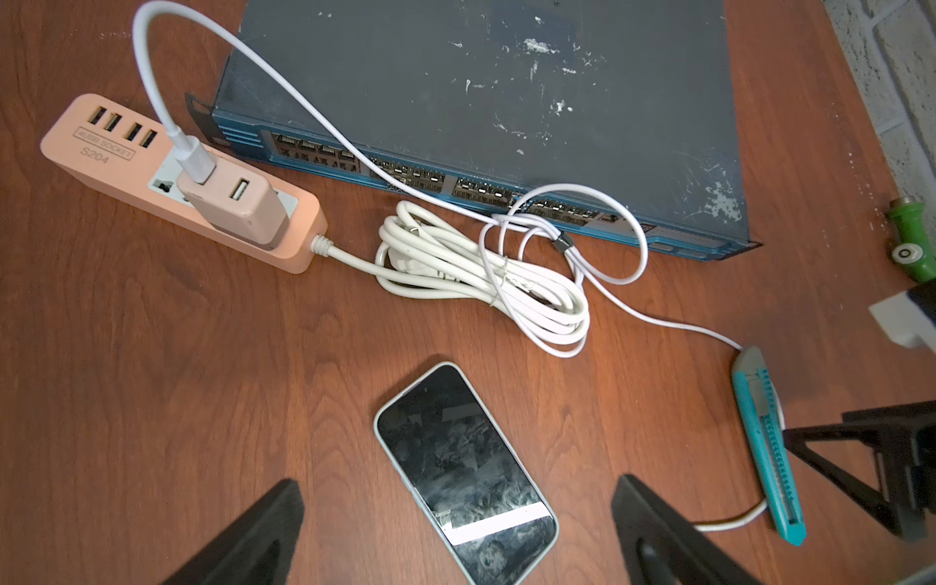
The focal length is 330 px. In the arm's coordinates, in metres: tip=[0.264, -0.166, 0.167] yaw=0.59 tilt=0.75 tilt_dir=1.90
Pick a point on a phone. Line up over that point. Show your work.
Phone: at (479, 498)
Going straight down, the gripper lands at: (414, 426)
Gap right in the image ~ 0.048 m
Gap up in the image ~ -0.048 m
Image right, in the arm's axes = (cos(yaw), sin(yaw)) = (cos(0.59), sin(0.59)) = (0.831, 0.556)
Image up, in the arm's axes = (-sin(yaw), cos(yaw)) = (-0.556, 0.831)
Move = gap right * image right + gap up * image up = 0.048 * (0.831, 0.556) + (-0.048) * (-0.556, 0.831) = (0.067, -0.013) m
Target = tip + move = (0.264, -0.166) + (0.067, -0.013) = (0.331, -0.179) m
Length of the move = sqrt(0.067**2 + (-0.013)**2) = 0.068 m
Lined up to begin with (within 0.02 m)? 0.068 >= 0.02, so no
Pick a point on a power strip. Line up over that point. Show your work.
Power strip: at (105, 143)
Going straight down, the gripper lands at: (414, 426)
Gap right in the image ~ -0.199 m
Gap up in the image ~ 0.163 m
Image right, in the arm's axes = (cos(yaw), sin(yaw)) = (cos(0.59), sin(0.59)) = (0.831, 0.556)
Image up, in the arm's axes = (-sin(yaw), cos(yaw)) = (-0.556, 0.831)
Move = gap right * image right + gap up * image up = -0.199 * (0.831, 0.556) + 0.163 * (-0.556, 0.831) = (-0.256, 0.025) m
Target = tip + move = (0.264, -0.166) + (-0.256, 0.025) = (0.008, -0.141) m
Length of the move = sqrt((-0.256)**2 + 0.025**2) = 0.257 m
Lined up to begin with (within 0.02 m)? 0.257 >= 0.02, so no
